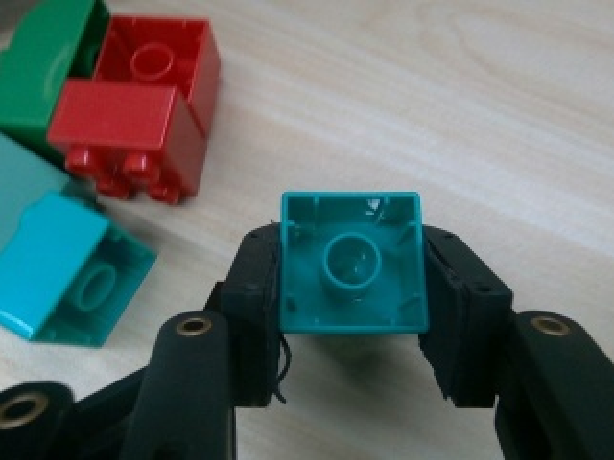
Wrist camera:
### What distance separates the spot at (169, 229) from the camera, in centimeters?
Around 13.1 centimeters.

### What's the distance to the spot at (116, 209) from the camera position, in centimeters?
13.3 centimeters.

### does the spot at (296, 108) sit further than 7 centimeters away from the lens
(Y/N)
Y

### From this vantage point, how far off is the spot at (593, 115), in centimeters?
14.1 centimeters.

